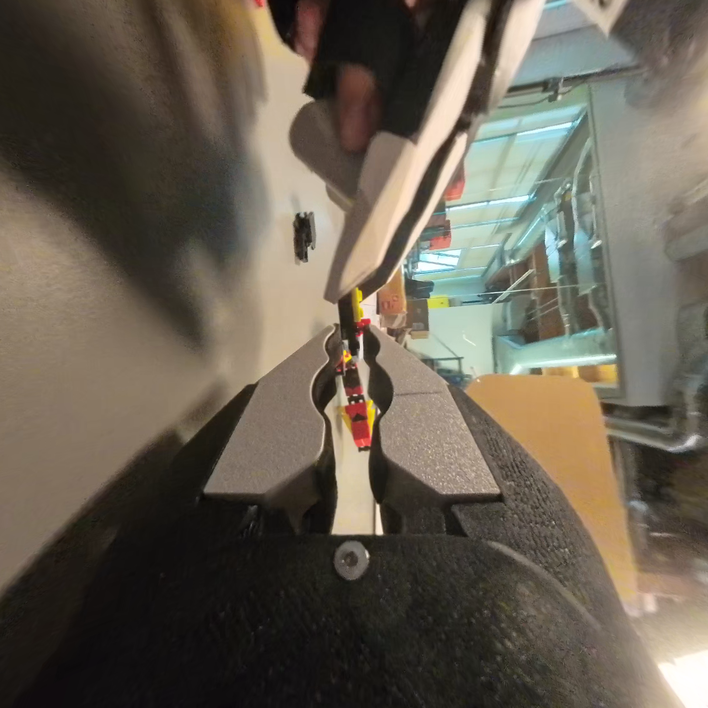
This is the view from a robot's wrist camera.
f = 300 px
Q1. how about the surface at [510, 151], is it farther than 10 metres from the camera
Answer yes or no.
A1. No

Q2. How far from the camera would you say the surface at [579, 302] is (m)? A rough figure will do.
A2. 3.9 metres

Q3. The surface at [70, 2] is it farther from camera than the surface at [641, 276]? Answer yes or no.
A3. No

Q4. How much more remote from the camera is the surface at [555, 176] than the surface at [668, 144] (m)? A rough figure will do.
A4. 1.8 metres

